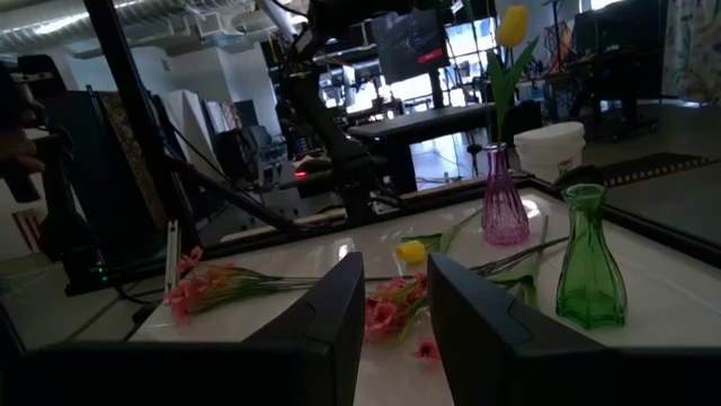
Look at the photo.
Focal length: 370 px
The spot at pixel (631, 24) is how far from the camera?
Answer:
I'd estimate 4.21 metres.
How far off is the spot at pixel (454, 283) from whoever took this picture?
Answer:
About 0.08 metres.
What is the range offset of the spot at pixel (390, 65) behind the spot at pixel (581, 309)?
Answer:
1.16 metres.
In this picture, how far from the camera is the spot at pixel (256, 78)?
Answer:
The camera is 5.16 metres from the spot at pixel (256, 78).
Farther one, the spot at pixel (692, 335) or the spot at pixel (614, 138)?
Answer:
The spot at pixel (614, 138) lies farther out.
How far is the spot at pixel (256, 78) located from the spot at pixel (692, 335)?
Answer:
That's roughly 5.49 metres.
